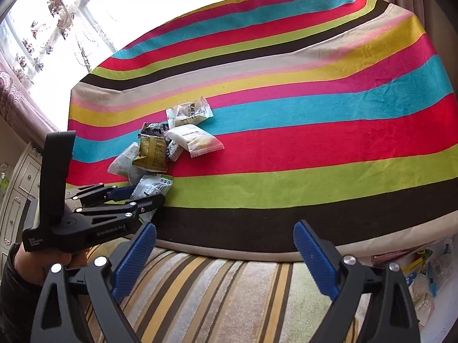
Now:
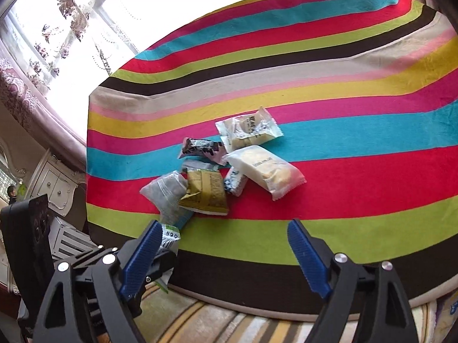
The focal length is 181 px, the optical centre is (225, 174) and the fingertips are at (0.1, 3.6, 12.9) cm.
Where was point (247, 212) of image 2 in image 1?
[180, 171]
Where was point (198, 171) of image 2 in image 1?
[148, 138]
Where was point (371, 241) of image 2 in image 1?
[274, 190]
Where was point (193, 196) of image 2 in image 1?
[141, 158]
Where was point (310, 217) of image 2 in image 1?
[223, 172]
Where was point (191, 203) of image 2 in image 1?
[140, 163]
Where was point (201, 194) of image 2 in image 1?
[147, 157]
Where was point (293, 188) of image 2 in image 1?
[211, 151]
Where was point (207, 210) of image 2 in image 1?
[151, 168]
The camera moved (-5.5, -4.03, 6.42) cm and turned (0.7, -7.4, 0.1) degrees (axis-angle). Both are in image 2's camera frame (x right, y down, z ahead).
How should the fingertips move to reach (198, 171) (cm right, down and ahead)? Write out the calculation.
Same point in image 1: (148, 138)
Lens distortion: too large to triangulate
Depth ≈ 19.0 cm
Right of the camera = (x - centre x) × depth / focal length = (198 - 225) × 19.0 / 181 = -2.8 cm
Down from the camera = (y - centre y) × depth / focal length = (171 - 174) × 19.0 / 181 = -0.3 cm
Offset = (right, down, depth) - fingertips = (-2.8, -0.3, 19.0) - (0.1, 3.6, 12.9) = (-2.9, -3.9, 6.1) cm
If I closed now, would that point be between the fingertips? no
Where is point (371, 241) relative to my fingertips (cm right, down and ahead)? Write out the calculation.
Same point in image 1: (274, 190)
Lens distortion: too large to triangulate
Depth ≈ 11.5 cm
Right of the camera ≈ 13.1 cm
Down from the camera ≈ 6.0 cm
Offset = (right, down, depth) - fingertips = (13.1, 6.0, 11.5) - (0.1, 3.6, 12.9) = (13.0, 2.4, -1.4) cm
If I closed now, would that point be between the fingertips? no
